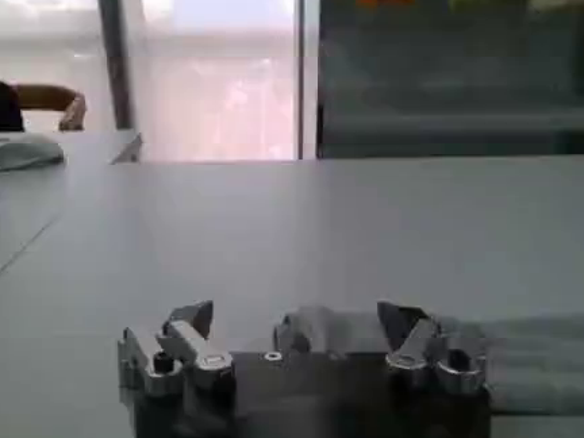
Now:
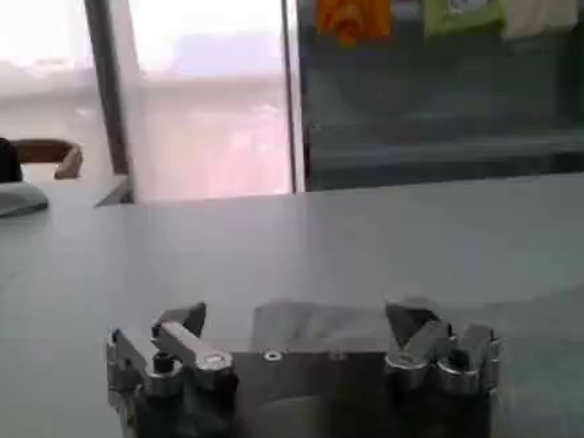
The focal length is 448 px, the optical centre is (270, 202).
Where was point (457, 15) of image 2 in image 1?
out of view
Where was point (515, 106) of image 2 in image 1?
[529, 78]
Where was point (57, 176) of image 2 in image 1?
[62, 126]
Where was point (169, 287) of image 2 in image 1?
[199, 253]
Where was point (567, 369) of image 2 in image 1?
out of view
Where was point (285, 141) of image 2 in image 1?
[293, 101]
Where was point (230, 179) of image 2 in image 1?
[234, 136]
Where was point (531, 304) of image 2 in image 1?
[561, 291]
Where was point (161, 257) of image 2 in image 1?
[187, 221]
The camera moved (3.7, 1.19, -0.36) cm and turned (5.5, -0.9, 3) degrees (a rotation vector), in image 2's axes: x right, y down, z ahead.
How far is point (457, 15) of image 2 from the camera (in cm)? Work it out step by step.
Match in image 1: out of view, so can't triangulate
Depth by eye ≈ 107.7 cm
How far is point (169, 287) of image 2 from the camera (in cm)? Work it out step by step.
Match in image 1: (199, 253)
Lens distortion: small
With the camera's turn undone = (199, 253) rotated by (-5.5, 0.9, -3) degrees = (209, 301)
Disparity in x = 209 − 169 = 40 px
Pixels from centre = 209 − 270 = -61 px
Depth = (focal length × move right − pixels from centre × move ahead) ÷ disparity = (448 × 3.7 − (-61) × (-0.36)) ÷ 40 = (1657.6 − 21.96) ÷ 40 = 1635.64 ÷ 40 = 40.9 cm
